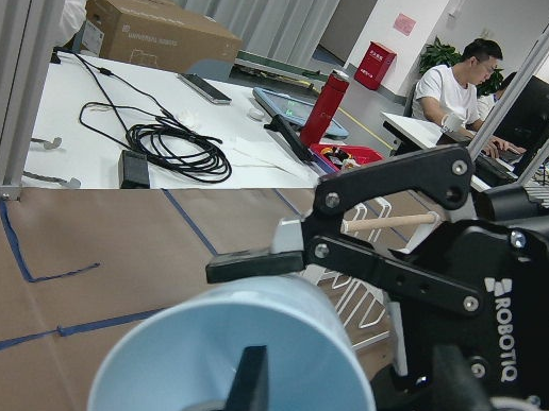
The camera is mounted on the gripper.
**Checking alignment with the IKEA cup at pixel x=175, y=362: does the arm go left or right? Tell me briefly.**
Looks like left.

